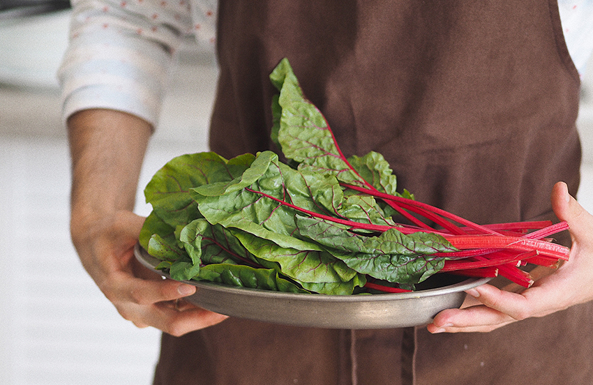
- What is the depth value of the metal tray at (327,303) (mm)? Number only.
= 606
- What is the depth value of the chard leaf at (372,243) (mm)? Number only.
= 670
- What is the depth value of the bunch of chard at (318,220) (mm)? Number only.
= 681
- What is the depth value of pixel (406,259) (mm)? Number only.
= 673
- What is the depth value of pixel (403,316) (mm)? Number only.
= 625
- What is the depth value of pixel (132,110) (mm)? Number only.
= 1003
